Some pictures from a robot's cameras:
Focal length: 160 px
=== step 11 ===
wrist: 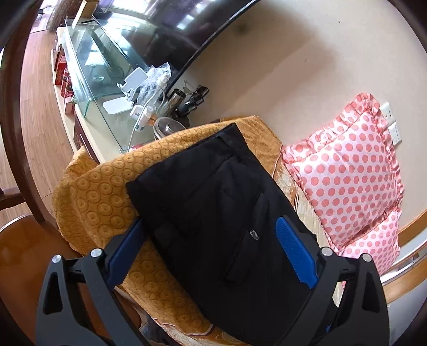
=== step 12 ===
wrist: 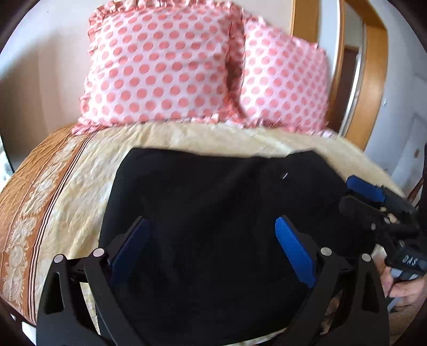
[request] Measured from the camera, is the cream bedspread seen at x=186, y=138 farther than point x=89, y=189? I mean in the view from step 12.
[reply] yep
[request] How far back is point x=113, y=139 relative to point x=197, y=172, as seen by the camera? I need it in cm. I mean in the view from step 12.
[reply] Estimated 9.6 centimetres.
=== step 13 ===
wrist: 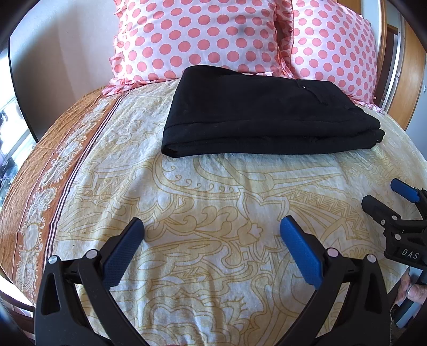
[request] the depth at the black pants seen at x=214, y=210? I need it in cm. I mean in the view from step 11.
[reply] Looks like 13.9 centimetres.
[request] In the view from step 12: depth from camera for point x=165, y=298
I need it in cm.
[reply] Maybe 10.3 centimetres.
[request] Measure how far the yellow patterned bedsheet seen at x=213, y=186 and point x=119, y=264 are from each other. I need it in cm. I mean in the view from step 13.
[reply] Roughly 9.3 centimetres in a straight line.
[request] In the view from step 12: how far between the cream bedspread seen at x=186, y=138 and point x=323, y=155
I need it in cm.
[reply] About 36.4 centimetres.
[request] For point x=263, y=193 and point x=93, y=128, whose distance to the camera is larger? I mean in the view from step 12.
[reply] I think point x=93, y=128.
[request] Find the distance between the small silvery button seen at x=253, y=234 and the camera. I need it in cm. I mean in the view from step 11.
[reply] Around 15.6 centimetres.
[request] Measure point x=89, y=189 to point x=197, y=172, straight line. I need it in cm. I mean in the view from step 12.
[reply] Approximately 16.6 centimetres.
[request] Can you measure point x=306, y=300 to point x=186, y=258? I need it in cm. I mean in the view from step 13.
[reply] Around 8.8 centimetres, point to point.
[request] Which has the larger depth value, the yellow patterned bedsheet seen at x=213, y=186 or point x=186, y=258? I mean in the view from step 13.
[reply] Looks like the yellow patterned bedsheet seen at x=213, y=186.
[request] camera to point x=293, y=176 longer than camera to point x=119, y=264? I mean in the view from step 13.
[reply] yep
